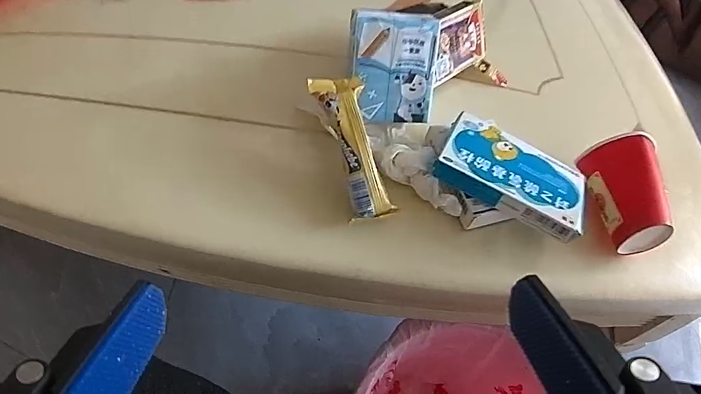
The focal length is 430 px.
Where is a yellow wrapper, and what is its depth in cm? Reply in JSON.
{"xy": [337, 96], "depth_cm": 29.0}
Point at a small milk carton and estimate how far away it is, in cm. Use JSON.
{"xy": [490, 165], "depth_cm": 28.0}
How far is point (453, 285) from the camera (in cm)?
27.3
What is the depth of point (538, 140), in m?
0.361
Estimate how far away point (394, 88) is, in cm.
31.6
